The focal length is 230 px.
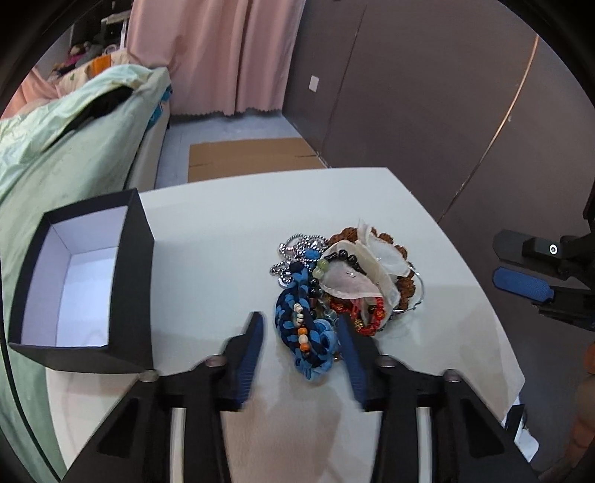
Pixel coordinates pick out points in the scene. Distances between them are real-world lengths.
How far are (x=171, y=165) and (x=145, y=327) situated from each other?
3.565 feet

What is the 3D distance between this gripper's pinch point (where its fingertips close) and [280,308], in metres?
0.02

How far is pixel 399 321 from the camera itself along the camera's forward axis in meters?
0.17

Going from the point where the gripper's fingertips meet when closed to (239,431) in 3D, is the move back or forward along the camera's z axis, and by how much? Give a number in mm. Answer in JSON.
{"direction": "back", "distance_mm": 24}

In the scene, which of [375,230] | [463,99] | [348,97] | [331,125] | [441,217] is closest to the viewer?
[375,230]

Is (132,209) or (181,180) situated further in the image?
(181,180)

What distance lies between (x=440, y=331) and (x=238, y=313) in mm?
173

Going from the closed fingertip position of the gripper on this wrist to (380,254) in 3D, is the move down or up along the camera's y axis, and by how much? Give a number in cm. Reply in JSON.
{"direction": "up", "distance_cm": 3.8}

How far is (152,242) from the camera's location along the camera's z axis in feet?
0.55

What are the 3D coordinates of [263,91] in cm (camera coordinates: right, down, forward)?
(-23.6, -111.1, 121.1)

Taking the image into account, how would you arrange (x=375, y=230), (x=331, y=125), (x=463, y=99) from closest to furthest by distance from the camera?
1. (x=375, y=230)
2. (x=463, y=99)
3. (x=331, y=125)

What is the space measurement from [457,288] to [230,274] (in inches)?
8.85

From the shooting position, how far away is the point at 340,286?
0.489 ft

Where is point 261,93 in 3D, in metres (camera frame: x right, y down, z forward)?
(-0.254, -1.104, 1.223)

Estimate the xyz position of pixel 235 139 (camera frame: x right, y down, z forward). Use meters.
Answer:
(-0.364, -0.680, 1.147)

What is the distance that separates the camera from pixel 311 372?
12.2 centimetres

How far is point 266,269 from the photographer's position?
0.18 metres

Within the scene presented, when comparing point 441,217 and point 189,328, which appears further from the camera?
point 441,217

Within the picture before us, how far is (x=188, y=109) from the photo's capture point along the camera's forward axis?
1133mm

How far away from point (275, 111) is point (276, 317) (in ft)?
5.84

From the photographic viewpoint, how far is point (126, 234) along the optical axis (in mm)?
109

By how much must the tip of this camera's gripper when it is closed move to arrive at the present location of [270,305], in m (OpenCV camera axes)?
(-0.020, -0.001, 0.031)

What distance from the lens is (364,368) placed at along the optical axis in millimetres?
74

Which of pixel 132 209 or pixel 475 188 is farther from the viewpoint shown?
pixel 475 188

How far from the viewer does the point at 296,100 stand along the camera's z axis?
1227 mm

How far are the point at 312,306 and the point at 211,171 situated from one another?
986 mm

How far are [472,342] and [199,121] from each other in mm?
1721
